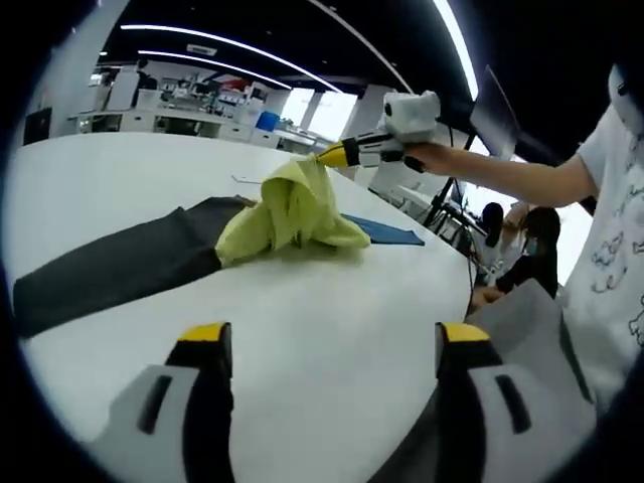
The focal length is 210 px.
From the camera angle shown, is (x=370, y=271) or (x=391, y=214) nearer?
(x=370, y=271)

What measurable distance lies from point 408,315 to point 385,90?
5.088m

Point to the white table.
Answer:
(121,171)

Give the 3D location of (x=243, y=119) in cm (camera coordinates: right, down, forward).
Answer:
(-108.4, -145.4, 216.3)

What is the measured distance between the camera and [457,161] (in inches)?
10.89

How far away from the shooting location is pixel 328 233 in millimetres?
361

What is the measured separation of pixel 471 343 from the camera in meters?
0.077

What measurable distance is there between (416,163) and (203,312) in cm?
35.9

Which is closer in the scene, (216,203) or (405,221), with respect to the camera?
(216,203)

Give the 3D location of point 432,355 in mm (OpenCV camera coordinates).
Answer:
(137, 160, 231)

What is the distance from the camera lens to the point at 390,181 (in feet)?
17.063

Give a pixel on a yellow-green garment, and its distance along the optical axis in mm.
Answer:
(292, 209), 292 mm

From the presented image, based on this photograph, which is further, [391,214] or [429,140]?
[391,214]

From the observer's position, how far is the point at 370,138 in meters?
0.307

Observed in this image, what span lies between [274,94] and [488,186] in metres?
7.400

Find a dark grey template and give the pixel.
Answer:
(121, 264)

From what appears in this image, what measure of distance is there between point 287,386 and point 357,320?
0.426 ft

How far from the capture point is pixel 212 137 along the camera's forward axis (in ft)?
6.623

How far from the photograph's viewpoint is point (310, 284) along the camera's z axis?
0.911 ft

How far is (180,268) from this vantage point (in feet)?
0.638

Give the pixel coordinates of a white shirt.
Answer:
(614, 222)
